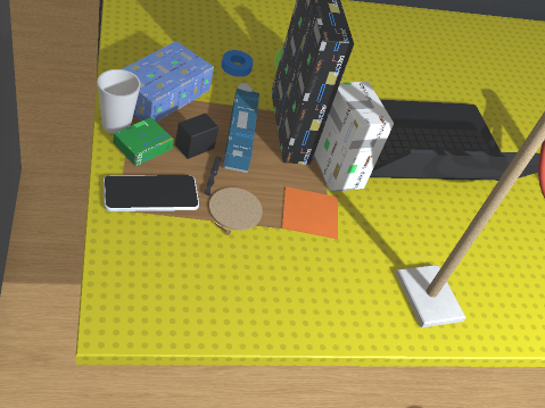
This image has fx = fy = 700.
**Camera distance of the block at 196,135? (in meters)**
approximately 1.20 metres

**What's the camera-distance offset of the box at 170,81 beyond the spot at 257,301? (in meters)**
approximately 0.20 metres

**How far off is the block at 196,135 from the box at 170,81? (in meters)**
approximately 0.14 metres

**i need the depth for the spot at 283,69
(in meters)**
approximately 1.32 metres

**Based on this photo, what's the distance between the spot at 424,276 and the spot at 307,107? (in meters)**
approximately 0.34 metres

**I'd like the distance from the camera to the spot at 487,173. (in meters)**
approximately 1.31 metres

